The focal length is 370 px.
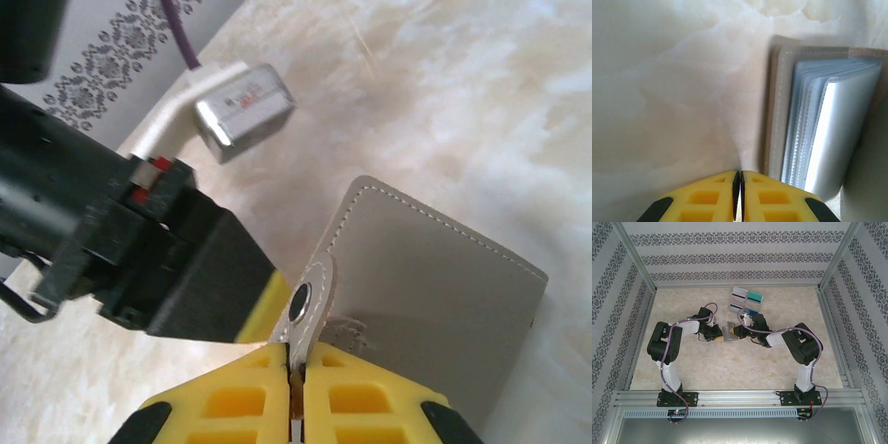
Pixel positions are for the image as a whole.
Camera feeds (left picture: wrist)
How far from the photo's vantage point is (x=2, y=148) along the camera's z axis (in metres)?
0.137

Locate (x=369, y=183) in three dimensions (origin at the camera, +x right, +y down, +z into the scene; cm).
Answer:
(2.2, -1.3, 11.1)

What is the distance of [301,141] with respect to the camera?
26.9cm

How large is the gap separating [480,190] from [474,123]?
0.043 m

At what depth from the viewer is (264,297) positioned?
15.4 centimetres

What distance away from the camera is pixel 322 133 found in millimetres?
258

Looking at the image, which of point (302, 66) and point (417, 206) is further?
point (302, 66)

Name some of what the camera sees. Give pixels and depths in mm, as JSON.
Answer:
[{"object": "bright metal snap", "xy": [301, 301], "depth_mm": 89}, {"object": "card holder", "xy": [435, 305], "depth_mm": 109}]

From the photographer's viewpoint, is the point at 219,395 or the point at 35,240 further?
the point at 35,240

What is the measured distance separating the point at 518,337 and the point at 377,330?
50mm

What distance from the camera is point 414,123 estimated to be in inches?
8.30

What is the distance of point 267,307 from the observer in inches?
6.08

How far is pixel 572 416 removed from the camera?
10.9 centimetres

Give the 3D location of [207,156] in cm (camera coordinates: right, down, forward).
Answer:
(-8.4, -6.6, 34.5)

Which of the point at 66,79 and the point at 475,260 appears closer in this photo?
the point at 475,260

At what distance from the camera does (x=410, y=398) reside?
6.4cm

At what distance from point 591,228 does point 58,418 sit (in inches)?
13.75

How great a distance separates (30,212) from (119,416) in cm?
15.6
